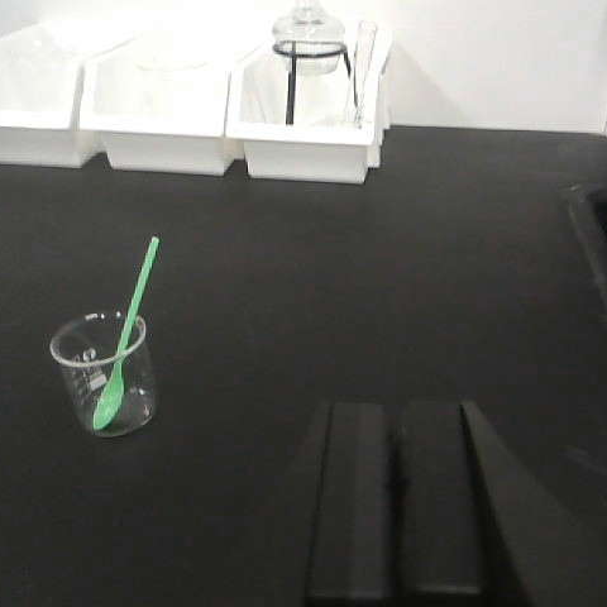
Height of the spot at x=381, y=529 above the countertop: 0.209 metres
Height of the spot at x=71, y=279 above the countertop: 0.000 metres
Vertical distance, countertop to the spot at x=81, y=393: 0.035 metres
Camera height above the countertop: 0.281 metres
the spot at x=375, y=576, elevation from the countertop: 0.211 metres
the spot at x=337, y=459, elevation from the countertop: 0.205 metres
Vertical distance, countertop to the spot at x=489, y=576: 0.208 metres
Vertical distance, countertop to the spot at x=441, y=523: 0.207 metres
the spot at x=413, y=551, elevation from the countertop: 0.208 metres
